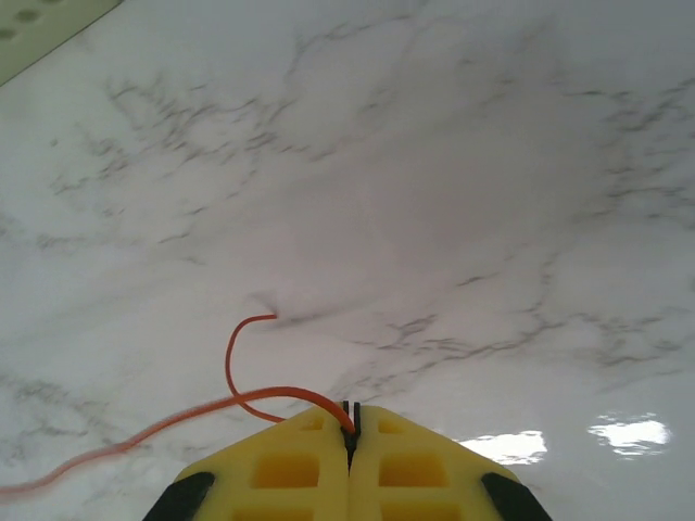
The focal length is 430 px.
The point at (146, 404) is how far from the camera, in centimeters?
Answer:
20.0
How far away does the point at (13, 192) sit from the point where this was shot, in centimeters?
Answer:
21.2
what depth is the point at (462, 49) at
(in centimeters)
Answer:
14.3
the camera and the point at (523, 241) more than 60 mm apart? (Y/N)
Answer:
Y
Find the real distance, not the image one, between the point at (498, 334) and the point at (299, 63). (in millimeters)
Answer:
123
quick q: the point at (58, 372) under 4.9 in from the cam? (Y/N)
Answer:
N
